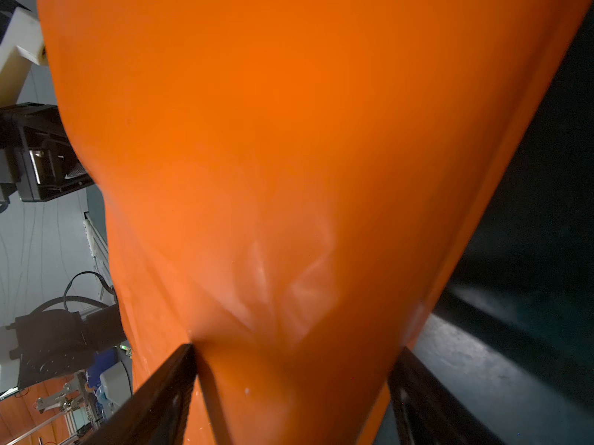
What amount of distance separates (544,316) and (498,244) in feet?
0.08

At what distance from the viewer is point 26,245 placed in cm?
53.5

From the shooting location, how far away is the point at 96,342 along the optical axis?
0.37 meters

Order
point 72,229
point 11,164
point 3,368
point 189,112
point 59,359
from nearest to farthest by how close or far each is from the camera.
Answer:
point 189,112, point 11,164, point 3,368, point 59,359, point 72,229

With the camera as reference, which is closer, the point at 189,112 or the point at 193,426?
the point at 189,112

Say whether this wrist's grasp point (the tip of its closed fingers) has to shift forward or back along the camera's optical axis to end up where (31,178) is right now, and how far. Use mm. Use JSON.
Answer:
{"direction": "forward", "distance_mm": 95}

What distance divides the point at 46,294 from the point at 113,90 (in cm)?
79.6

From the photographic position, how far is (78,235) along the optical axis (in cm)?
60.8

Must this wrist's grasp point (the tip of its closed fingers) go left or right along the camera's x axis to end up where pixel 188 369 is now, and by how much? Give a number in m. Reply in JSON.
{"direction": "left", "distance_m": 0.035}

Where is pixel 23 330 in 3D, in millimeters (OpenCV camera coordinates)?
(-362, 133, 309)

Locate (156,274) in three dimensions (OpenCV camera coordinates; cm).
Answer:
(-5.2, 1.8, 8.9)

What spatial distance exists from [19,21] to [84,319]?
369mm

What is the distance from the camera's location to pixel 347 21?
47 mm

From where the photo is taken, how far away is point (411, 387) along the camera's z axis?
2.94 inches

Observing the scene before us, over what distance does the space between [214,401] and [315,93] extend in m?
0.10

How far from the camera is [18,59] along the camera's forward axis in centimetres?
17.6

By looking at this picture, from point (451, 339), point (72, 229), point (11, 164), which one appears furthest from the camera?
point (72, 229)

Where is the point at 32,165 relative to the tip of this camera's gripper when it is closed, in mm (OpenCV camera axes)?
(-210, -93, 92)

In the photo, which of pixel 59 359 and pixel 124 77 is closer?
pixel 124 77

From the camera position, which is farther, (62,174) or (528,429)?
(62,174)

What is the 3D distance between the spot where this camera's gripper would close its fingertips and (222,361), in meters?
0.03

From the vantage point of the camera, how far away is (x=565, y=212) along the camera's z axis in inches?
3.19

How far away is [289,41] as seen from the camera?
1.93 inches

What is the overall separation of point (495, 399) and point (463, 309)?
1.32 inches

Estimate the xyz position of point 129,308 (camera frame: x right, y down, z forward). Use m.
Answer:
(-0.084, 0.040, 0.120)

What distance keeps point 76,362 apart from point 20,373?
58 mm

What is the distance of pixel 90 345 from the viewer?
0.36m
